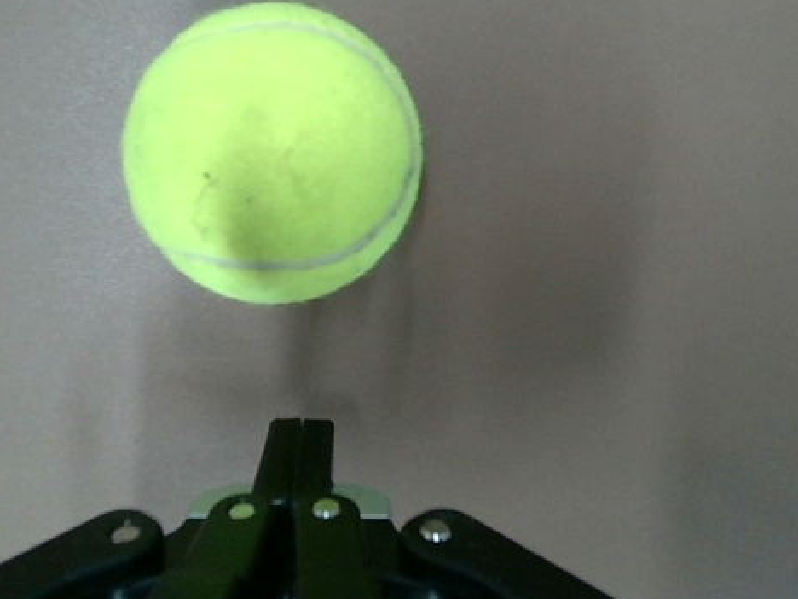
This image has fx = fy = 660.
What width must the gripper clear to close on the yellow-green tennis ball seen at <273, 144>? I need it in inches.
2.4 in.

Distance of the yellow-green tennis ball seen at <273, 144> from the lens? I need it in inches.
4.7 in.

